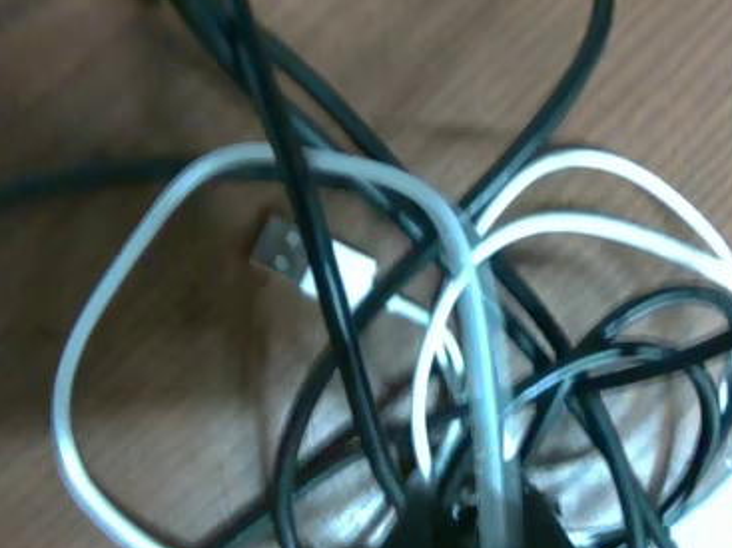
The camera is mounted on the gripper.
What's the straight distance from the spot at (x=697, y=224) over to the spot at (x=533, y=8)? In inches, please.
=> 2.8 inches
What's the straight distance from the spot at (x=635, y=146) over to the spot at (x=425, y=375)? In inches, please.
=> 3.3 inches
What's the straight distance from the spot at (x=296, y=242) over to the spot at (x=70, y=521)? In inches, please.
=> 3.1 inches
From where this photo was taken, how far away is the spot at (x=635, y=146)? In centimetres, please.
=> 16.6 centimetres
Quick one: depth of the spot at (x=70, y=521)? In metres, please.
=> 0.151 metres
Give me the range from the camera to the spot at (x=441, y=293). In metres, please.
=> 0.155 metres
